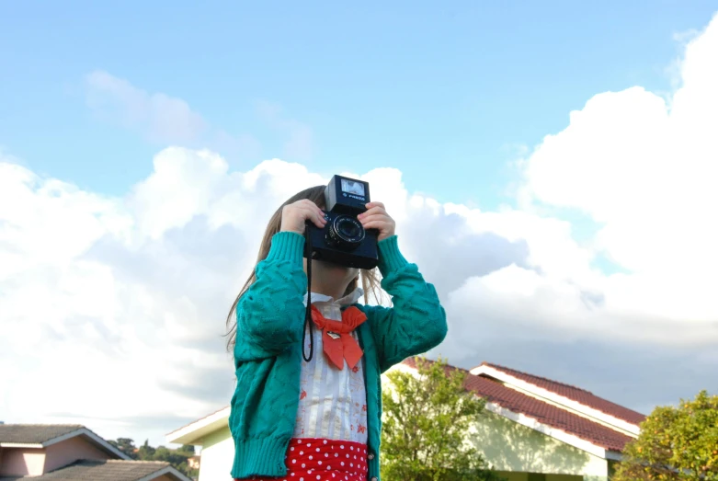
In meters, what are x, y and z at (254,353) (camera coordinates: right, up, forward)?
(-0.33, -0.35, 2.03)

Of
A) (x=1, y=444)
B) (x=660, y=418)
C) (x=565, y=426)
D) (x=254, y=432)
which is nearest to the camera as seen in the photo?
(x=254, y=432)

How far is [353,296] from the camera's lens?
7.64 feet

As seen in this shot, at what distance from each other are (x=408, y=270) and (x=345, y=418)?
0.57 metres

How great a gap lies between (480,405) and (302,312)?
8.01 m

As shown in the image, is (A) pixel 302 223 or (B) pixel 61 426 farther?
(B) pixel 61 426

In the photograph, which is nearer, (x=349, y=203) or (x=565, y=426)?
(x=349, y=203)

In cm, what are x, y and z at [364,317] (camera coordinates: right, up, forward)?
(2, -27, 225)

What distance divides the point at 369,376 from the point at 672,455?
6682mm

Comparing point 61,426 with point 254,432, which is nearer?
point 254,432

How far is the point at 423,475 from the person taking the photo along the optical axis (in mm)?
8742

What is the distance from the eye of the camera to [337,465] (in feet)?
6.28

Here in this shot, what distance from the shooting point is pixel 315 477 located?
6.11 feet

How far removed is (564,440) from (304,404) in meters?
7.90

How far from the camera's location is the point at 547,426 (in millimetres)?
9195

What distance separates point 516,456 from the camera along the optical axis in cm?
973

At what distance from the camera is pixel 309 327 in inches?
80.9

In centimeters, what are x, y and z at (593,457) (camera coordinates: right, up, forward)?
(319, -295, 890)

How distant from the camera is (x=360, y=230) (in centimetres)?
224

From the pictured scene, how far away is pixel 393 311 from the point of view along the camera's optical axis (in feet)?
7.50

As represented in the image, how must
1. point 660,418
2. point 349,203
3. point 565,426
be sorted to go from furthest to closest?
point 565,426
point 660,418
point 349,203

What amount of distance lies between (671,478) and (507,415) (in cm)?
274

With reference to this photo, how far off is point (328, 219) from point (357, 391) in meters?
0.58
